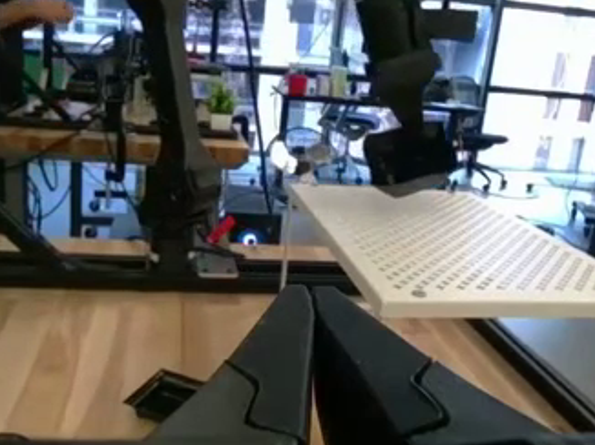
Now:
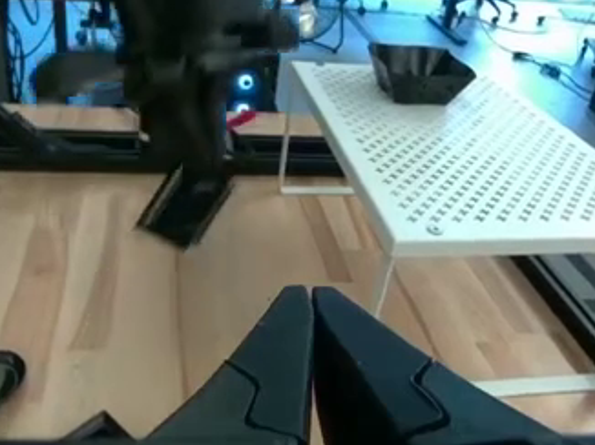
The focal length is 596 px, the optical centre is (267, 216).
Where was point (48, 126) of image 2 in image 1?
[65, 251]
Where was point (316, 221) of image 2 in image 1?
hidden
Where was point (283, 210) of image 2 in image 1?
hidden
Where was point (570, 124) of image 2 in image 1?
hidden
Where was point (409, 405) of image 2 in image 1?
on the gripper
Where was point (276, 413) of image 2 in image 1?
on the gripper
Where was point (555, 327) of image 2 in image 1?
[557, 421]
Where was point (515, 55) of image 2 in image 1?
hidden
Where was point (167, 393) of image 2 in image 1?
out of view
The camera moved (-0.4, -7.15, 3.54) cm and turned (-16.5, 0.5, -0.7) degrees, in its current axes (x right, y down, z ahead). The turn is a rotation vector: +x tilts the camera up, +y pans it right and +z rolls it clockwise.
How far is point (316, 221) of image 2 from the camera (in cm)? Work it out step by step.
Match in image 1: hidden, so can't triangulate
Depth by eye: about 64.9 cm
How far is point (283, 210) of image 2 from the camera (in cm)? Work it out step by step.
Match in image 1: hidden, so can't triangulate
Depth by eye: about 66.0 cm
